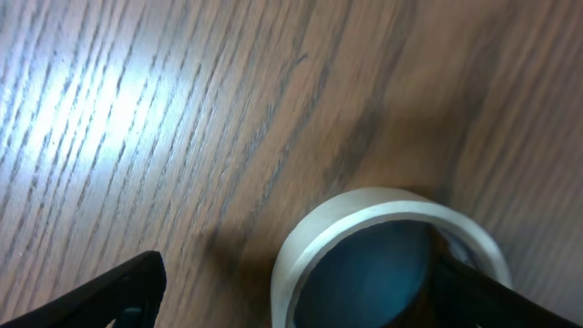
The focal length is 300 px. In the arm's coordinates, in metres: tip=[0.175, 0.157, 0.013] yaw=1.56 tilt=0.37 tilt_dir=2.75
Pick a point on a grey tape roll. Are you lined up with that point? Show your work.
Grey tape roll: at (365, 208)
Where the gripper would land: (286, 254)
Offset right in the image ~ 0.027 m
Offset up in the image ~ 0.017 m
Image right, in the arm's axes = (cos(yaw), sin(yaw)) = (cos(1.56), sin(1.56)) = (0.011, 1.000)
Image up, in the arm's axes = (-sin(yaw), cos(yaw)) = (-1.000, 0.011)
Move = offset right * image right + offset up * image up = 0.027 * (0.011, 1.000) + 0.017 * (-1.000, 0.011) = (-0.017, 0.027) m
New position = tip + move = (0.175, 0.157) + (-0.017, 0.027) = (0.158, 0.184) m
Distance to move = sqrt((-0.017)**2 + 0.027**2) = 0.032 m
Lined up (within 0.02 m)? 0.032 >= 0.02, so no
